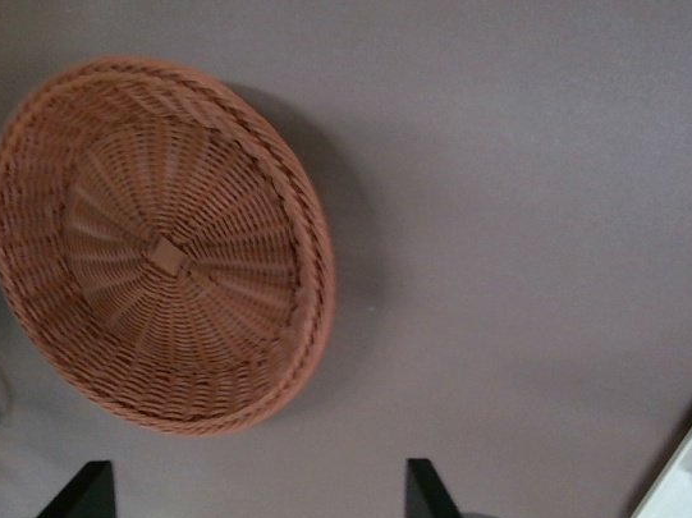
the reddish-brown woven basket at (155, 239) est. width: 29cm.
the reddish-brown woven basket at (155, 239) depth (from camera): 41cm.
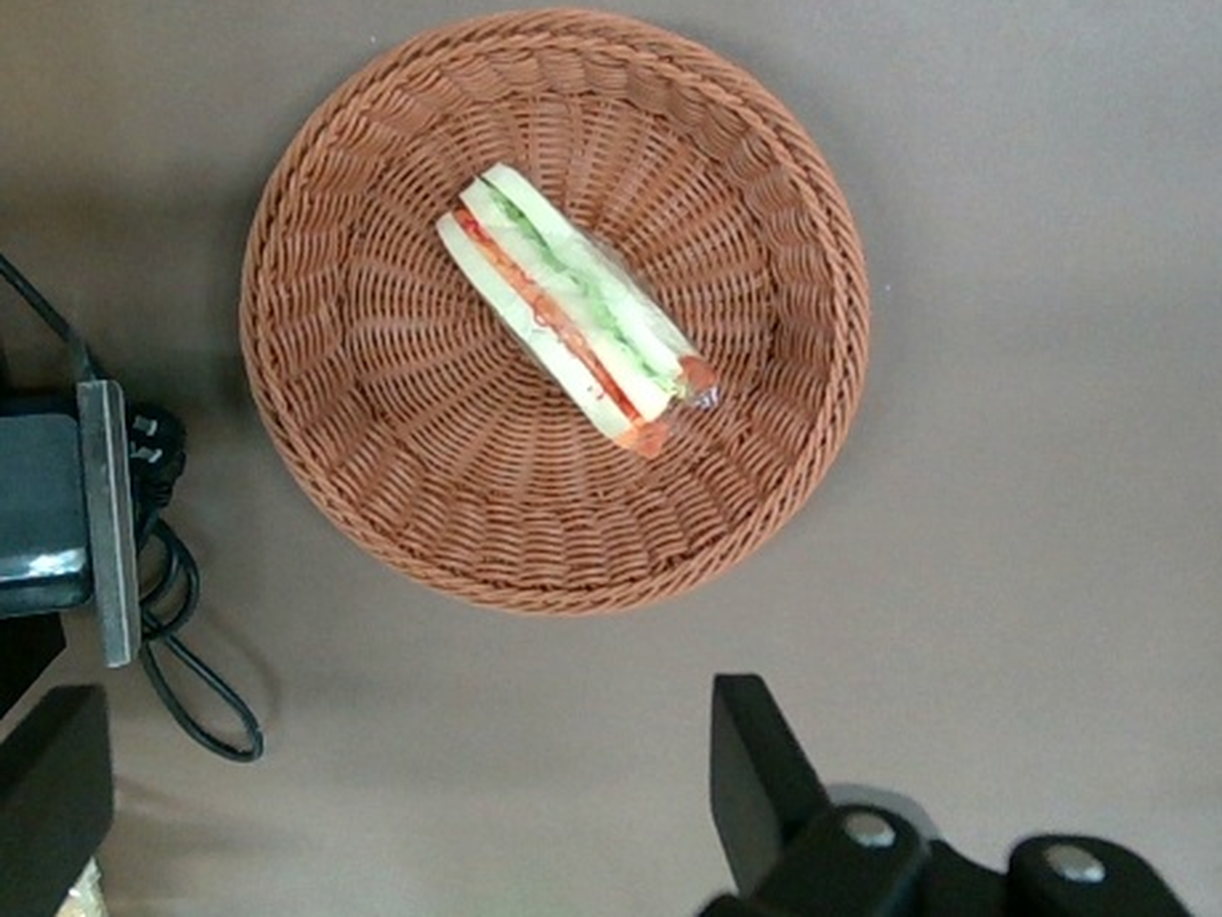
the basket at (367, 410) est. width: 29cm.
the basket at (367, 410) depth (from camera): 54cm.
